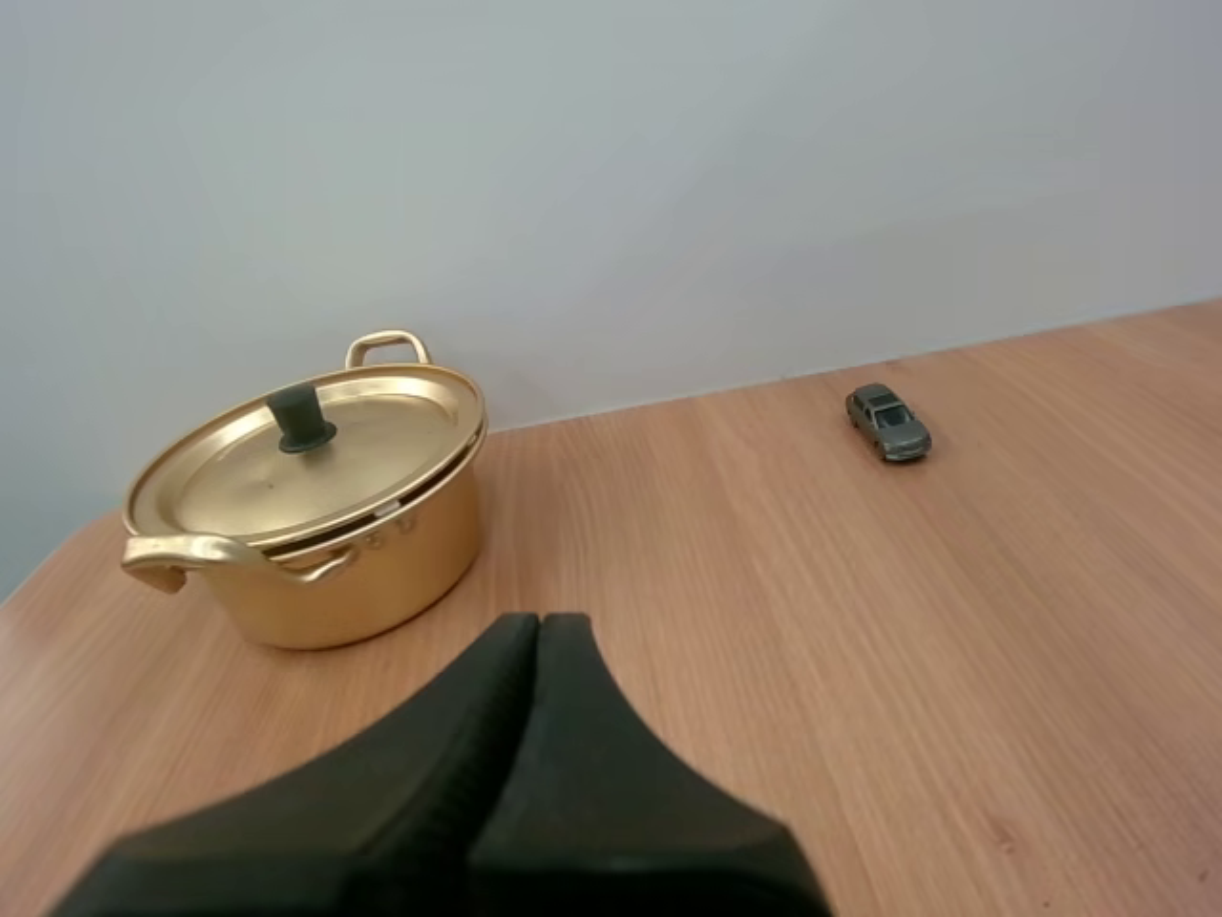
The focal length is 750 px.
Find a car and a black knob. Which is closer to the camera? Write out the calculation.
Car: pixel (892, 428), depth ≈ 39.6 cm
Black knob: pixel (294, 405), depth ≈ 34.2 cm
Comparison: 34.2 < 39.6
Closer to the camera: black knob
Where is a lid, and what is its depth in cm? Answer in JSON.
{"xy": [312, 457], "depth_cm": 34.3}
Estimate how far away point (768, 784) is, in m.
0.248
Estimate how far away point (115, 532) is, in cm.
47.9
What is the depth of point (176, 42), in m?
0.378
